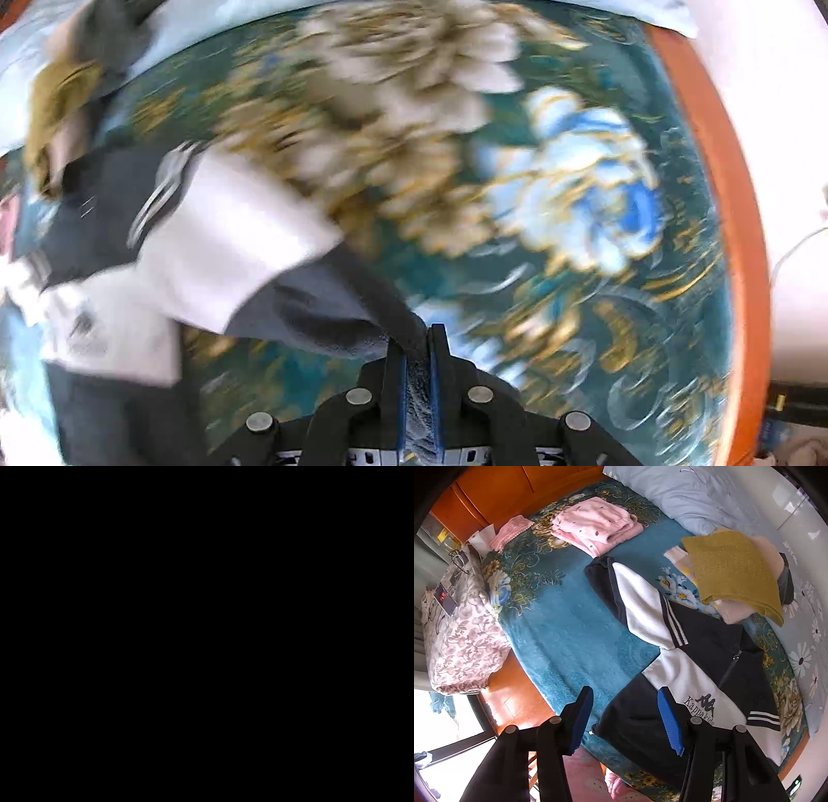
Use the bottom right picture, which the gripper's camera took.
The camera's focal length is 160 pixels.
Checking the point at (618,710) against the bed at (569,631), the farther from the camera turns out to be the bed at (569,631).
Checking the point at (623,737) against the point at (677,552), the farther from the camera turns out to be the point at (677,552).
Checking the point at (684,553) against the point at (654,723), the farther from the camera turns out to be the point at (684,553).
